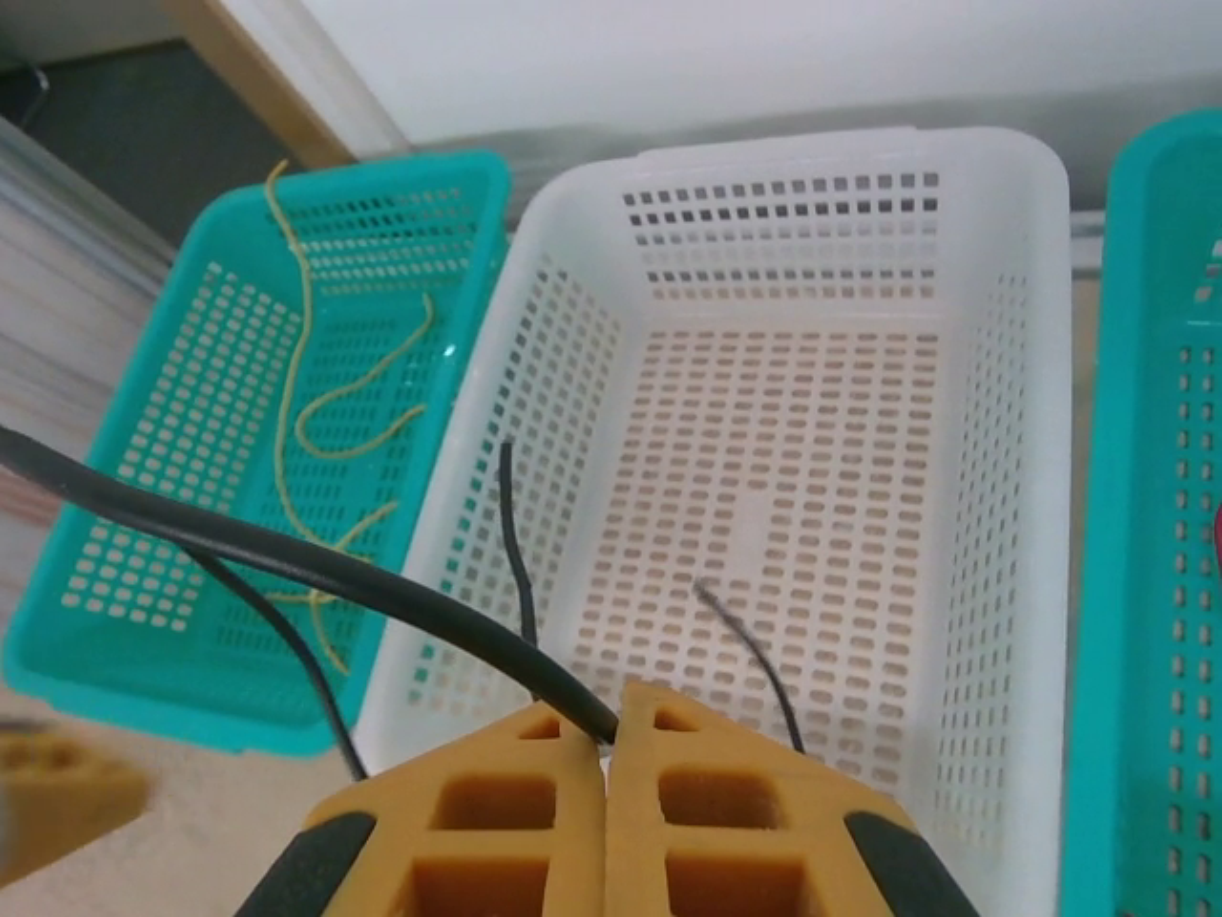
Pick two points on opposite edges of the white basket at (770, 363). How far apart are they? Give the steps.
Real size ≈ 26.6 cm
Opposite edges: (427, 503), (1066, 525)
Size in pixels = √((1066 - 427)² + (525 - 503)²) = 639 px
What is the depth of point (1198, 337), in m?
0.363
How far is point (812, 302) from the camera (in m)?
0.436
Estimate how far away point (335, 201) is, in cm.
51.1
